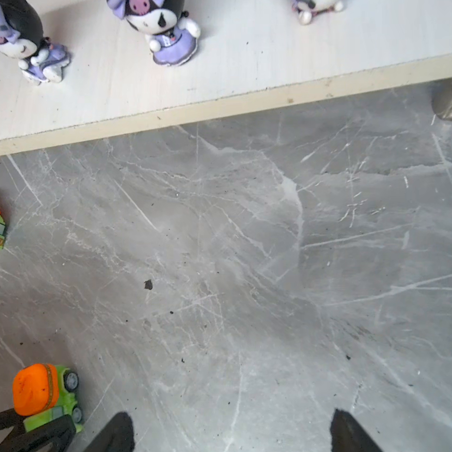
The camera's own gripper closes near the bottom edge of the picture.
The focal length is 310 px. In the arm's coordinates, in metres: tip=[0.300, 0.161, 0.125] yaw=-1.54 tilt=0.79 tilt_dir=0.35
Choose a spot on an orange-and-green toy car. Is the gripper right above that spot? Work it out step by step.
Orange-and-green toy car: at (44, 384)
Spot straight below the gripper: (281, 383)
Error right in the picture ≈ -0.156 m
Error up in the picture ≈ -0.001 m
Picture right, in the arm's axes = (cos(yaw), sin(yaw)) = (cos(-1.54), sin(-1.54)) = (0.031, -1.000)
Picture up, in the arm's axes = (-sin(yaw), cos(yaw)) = (1.000, 0.031)
Move = error right × picture right + error up × picture up = -0.156 × (0.031, -1.000) + (-0.001) × (1.000, 0.031) = (-0.006, 0.156) m
Goal = tip + move = (0.300, 0.161) + (-0.006, 0.156) = (0.294, 0.317) m
Distance to move = √((-0.006)² + 0.156²) = 0.156 m
Lined up (within 0.02 m)? 0.156 ≥ 0.02, so no
